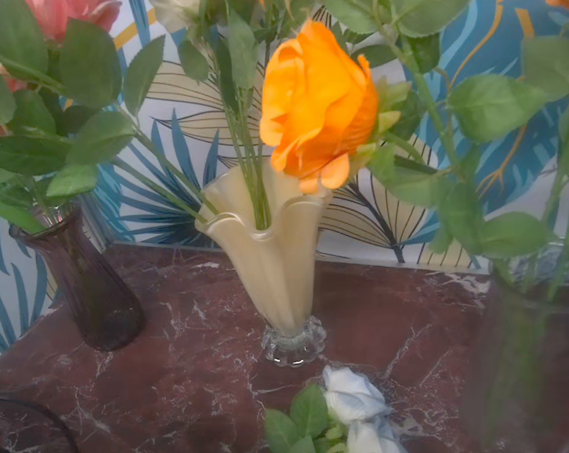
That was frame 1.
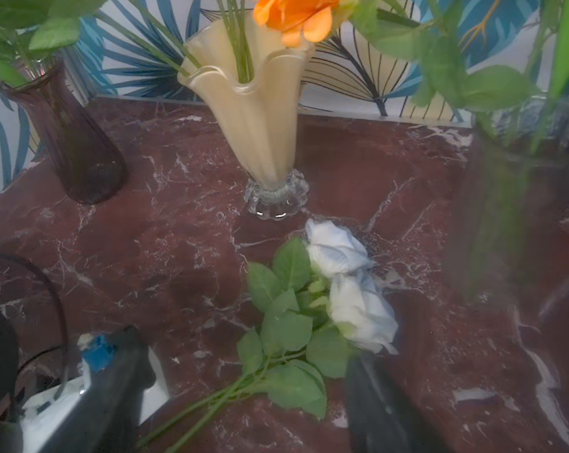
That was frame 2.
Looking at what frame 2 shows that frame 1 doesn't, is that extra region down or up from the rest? down
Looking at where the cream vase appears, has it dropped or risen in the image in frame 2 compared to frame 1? risen
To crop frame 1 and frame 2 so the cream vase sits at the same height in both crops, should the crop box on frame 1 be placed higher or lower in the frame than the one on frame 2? lower
